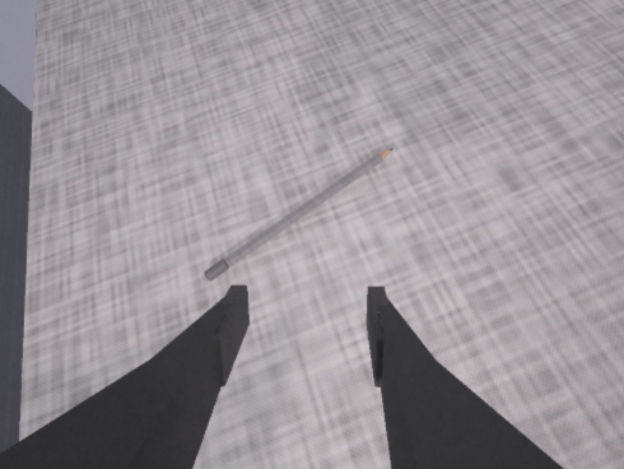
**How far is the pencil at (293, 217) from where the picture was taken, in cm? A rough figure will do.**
about 25 centimeters

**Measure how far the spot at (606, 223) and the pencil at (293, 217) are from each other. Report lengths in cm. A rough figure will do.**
about 18 centimeters

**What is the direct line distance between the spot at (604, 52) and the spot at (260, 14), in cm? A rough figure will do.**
about 28 centimeters

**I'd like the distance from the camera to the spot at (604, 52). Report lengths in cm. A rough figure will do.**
about 27 centimeters

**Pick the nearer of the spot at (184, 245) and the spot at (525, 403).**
the spot at (525, 403)

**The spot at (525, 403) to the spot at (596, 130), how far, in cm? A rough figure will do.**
about 18 centimeters

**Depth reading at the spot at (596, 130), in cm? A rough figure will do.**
about 25 centimeters

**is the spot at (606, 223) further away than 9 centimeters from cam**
yes

